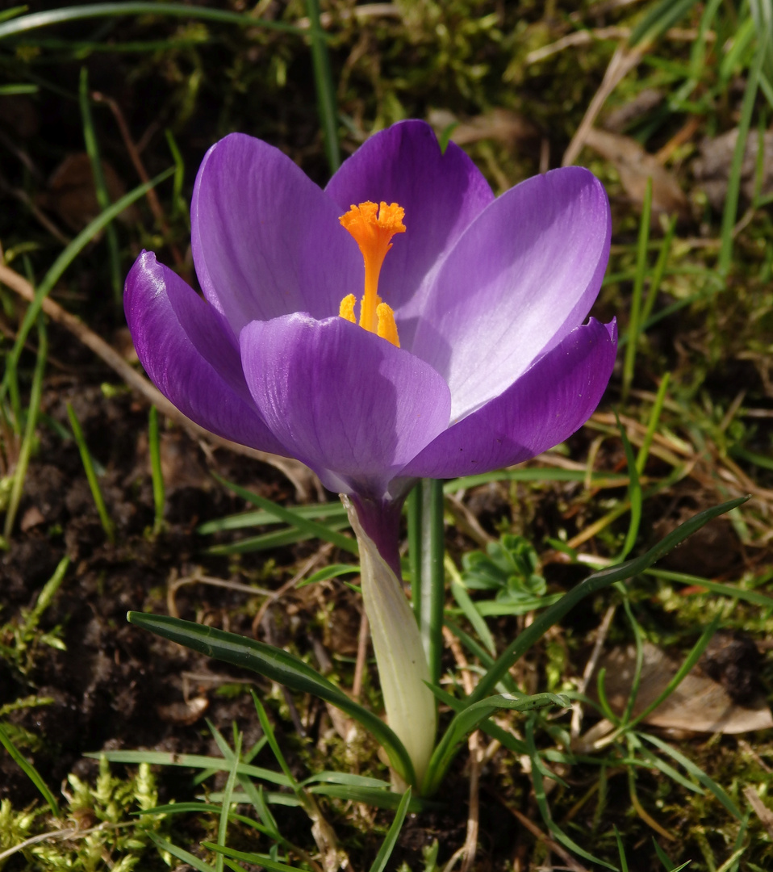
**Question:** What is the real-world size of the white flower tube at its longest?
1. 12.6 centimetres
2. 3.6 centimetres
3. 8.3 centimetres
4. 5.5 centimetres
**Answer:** 2

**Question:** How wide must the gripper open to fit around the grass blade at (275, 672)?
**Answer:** 0.3 centimetres

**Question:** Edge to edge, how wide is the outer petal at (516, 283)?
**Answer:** 1.8 centimetres

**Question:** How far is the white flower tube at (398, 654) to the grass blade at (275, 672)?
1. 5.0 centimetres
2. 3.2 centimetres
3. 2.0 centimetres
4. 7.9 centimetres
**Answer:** 3

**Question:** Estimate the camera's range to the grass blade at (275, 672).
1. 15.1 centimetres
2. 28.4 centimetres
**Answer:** 1

